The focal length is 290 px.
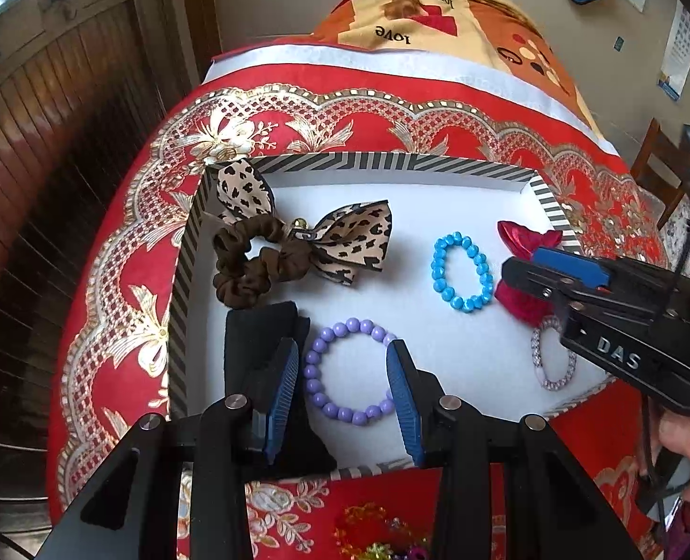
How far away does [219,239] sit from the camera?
16.7 centimetres

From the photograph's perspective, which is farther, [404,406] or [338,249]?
[338,249]

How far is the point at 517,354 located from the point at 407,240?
127 mm

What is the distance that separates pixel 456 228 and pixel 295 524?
259mm

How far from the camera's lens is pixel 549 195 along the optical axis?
0.777ft

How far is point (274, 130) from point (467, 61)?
11.04 inches

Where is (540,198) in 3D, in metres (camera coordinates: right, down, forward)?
(0.206, -0.085, 0.249)

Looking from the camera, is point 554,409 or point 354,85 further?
point 354,85

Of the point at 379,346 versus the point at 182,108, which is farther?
the point at 182,108

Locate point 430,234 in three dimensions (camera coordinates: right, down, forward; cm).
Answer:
(7.2, -3.8, 23.6)

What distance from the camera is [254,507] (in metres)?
0.135

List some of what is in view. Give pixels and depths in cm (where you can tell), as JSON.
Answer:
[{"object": "striped-rim tray", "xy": [439, 164], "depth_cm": 24.3}, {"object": "purple bracelet", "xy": [351, 371]}]

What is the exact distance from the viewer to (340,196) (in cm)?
24.6

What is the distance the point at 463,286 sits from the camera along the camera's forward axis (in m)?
0.216

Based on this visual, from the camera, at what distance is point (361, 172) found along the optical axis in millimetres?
242

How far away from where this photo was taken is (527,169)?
0.249m

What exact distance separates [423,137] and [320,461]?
1.005ft

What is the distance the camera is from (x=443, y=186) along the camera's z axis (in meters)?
0.264
